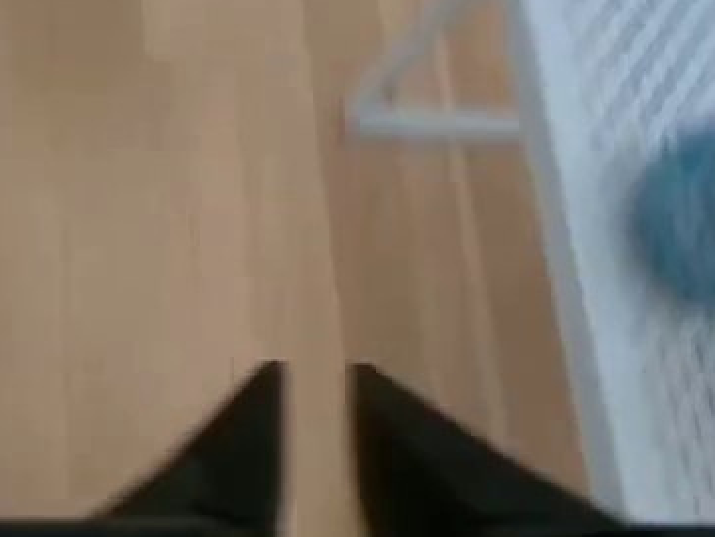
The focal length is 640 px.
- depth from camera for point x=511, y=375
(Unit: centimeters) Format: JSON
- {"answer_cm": 37.5}
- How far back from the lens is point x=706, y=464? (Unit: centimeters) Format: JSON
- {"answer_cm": 20.9}
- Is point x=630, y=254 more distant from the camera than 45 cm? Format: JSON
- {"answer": false}
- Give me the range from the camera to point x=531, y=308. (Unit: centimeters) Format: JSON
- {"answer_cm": 39.2}
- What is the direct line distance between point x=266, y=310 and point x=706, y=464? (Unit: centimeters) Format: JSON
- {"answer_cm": 19.2}
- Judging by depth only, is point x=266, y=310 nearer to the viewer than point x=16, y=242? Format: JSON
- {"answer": false}
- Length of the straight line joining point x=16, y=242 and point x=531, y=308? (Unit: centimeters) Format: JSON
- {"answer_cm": 28.3}
